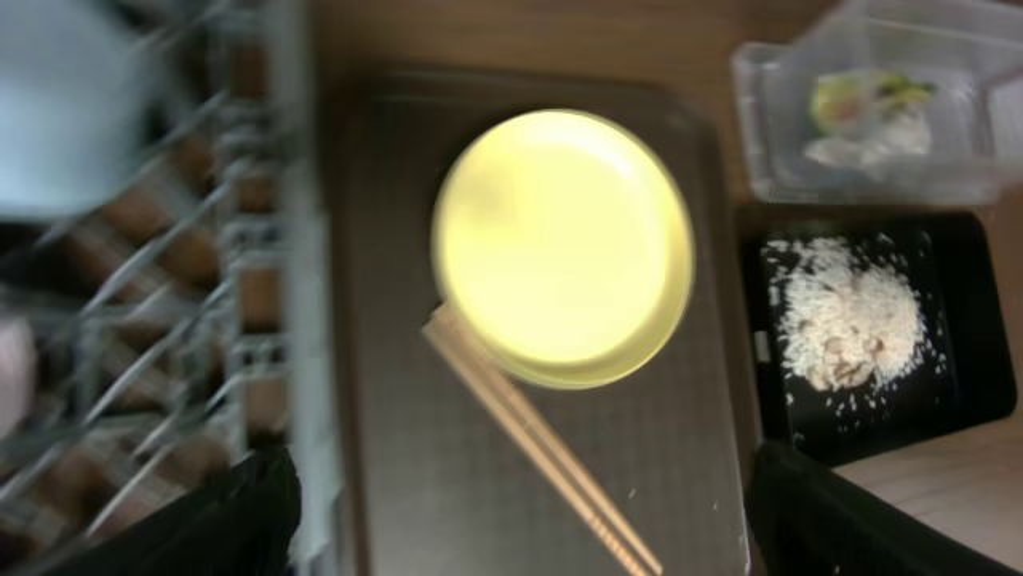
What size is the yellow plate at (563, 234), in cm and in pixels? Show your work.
Real size ≈ 19.0 cm
Opposite edges: (477, 139), (653, 352)
Apparent size = sqrt((653 - 477)^2 + (352 - 139)^2) = 276 px
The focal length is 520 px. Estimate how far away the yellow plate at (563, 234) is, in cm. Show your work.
Depth = focal length * real size / apparent size = 520 * 19.0 / 276 = 35.8 cm
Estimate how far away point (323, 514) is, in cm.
20.7
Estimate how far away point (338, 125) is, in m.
0.320
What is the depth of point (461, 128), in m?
0.348
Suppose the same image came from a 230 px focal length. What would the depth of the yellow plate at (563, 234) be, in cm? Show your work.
Depth = focal length * real size / apparent size = 230 * 19.0 / 276 = 15.8 cm
